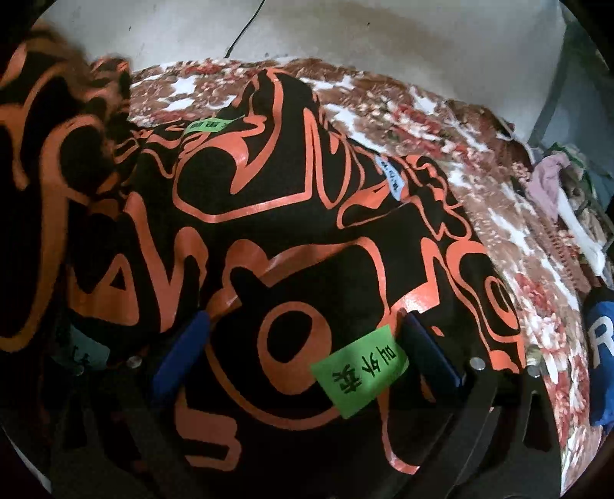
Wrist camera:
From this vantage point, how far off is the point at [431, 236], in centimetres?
15.2 centimetres

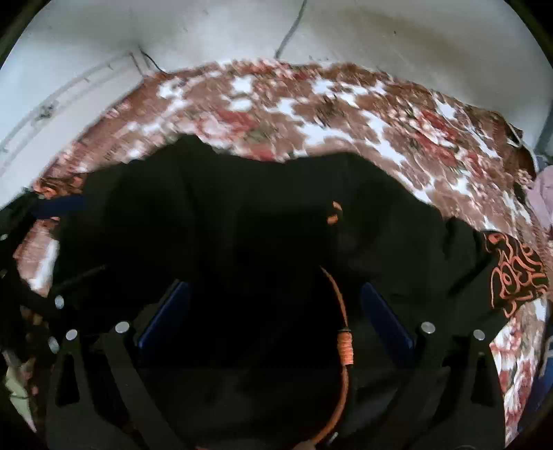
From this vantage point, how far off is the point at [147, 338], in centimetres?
6.6 centimetres

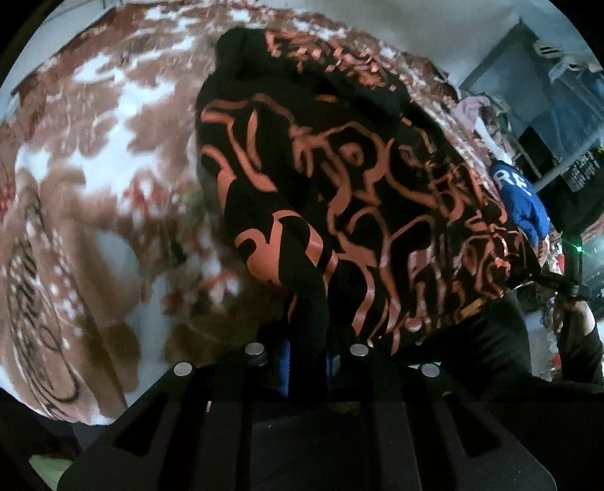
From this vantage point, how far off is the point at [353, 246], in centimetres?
17.4 centimetres

